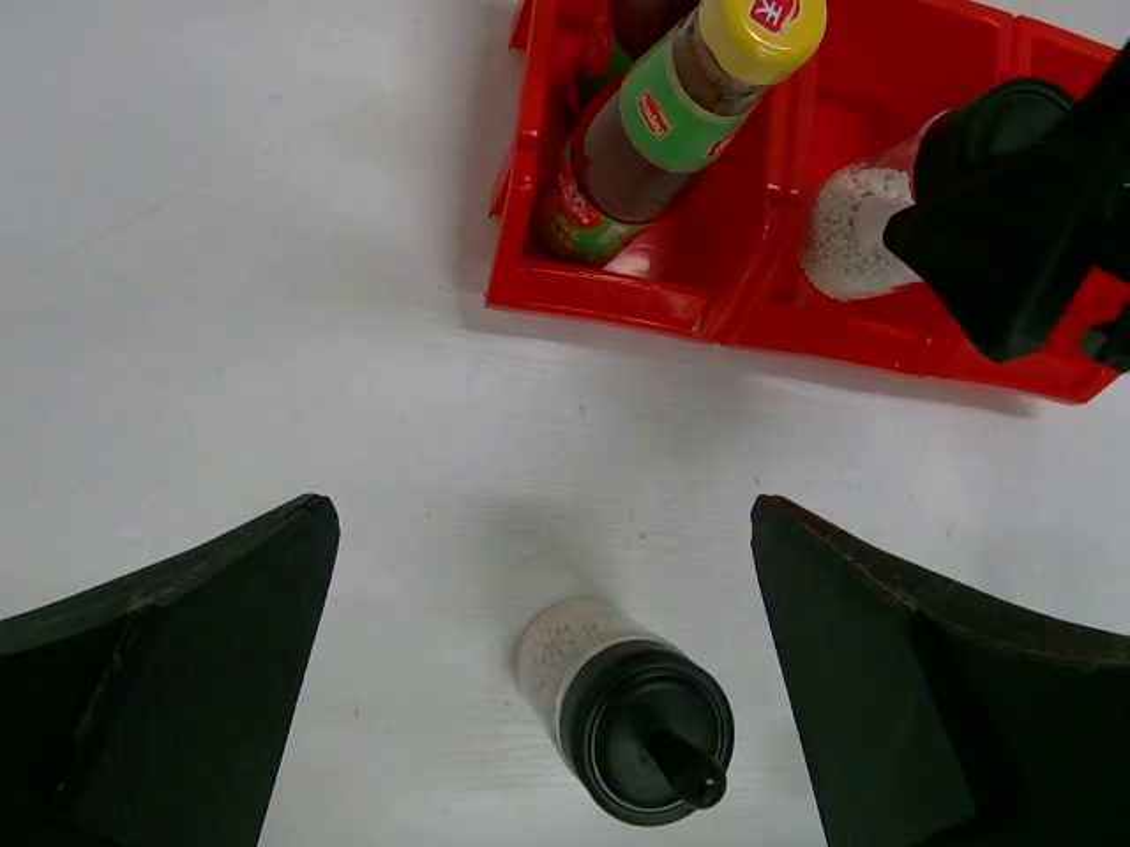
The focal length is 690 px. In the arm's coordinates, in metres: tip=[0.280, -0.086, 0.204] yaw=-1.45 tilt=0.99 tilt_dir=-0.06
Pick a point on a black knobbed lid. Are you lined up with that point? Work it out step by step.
Black knobbed lid: at (645, 715)
Spot straight below the gripper: (454, 497)
Error right in the picture ≈ 0.054 m
Error up in the picture ≈ -0.075 m
Picture right, in the arm's axes = (cos(yaw), sin(yaw)) = (cos(-1.45), sin(-1.45)) = (0.121, -0.993)
Picture up, in the arm's axes = (-sin(yaw), cos(yaw)) = (0.993, 0.121)
Move = error right · picture right + error up · picture up = 0.054 · (0.121, -0.993) + (-0.075) · (0.993, 0.121) = (-0.068, -0.063) m
Goal = tip + move = (0.280, -0.086) + (-0.068, -0.063) = (0.212, -0.149) m
Distance to move = √((-0.068)² + (-0.063)²) = 0.093 m
Lined up (within 0.02 m)? 0.093 ≥ 0.02, so no
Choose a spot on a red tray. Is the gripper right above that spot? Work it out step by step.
Red tray: at (712, 274)
Spot straight below the gripper: (454, 497)
Error right in the picture ≈ 0.120 m
Error up in the picture ≈ 0.107 m
Picture right, in the arm's axes = (cos(yaw), sin(yaw)) = (cos(-1.45), sin(-1.45)) = (0.121, -0.993)
Picture up, in the arm's axes = (-sin(yaw), cos(yaw)) = (0.993, 0.121)
Move = error right · picture right + error up · picture up = 0.120 · (0.121, -0.993) + 0.107 · (0.993, 0.121) = (0.121, -0.106) m
Goal = tip + move = (0.280, -0.086) + (0.121, -0.106) = (0.401, -0.192) m
Distance to move = √(0.121² + (-0.106)²) = 0.161 m
Lined up (within 0.02 m)? 0.161 ≥ 0.02, so no
